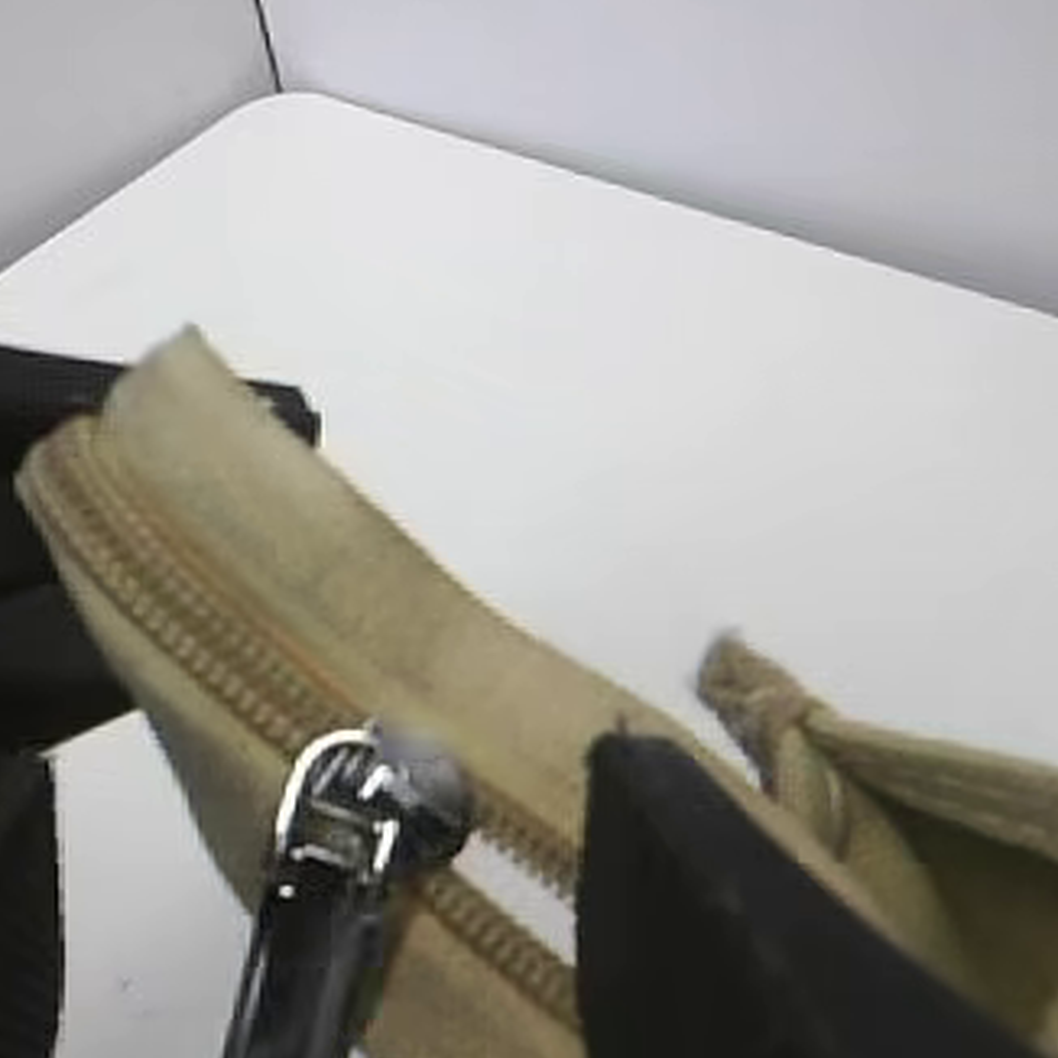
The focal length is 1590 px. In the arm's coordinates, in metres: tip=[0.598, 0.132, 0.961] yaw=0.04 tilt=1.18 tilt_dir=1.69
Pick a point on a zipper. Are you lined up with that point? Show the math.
Zipper: at (235, 653)
Where the gripper would land, going straight down: (328, 893)
Offset right in the picture ~ -0.005 m
Offset up in the picture ~ 0.017 m
Picture right, in the arm's axes = (cos(yaw), sin(yaw)) = (cos(0.04), sin(0.04)) = (0.999, 0.040)
Picture up, in the arm's axes = (-sin(yaw), cos(yaw)) = (-0.040, 0.999)
Move = offset right * picture right + offset up * picture up = -0.005 * (0.999, 0.040) + 0.017 * (-0.040, 0.999) = (-0.006, 0.017) m
New position = tip + move = (0.598, 0.132) + (-0.006, 0.017) = (0.592, 0.149) m
Length of the move = sqrt((-0.006)**2 + 0.017**2) = 0.018 m
Lined up (within 0.02 m)? 0.018 < 0.02, so yes
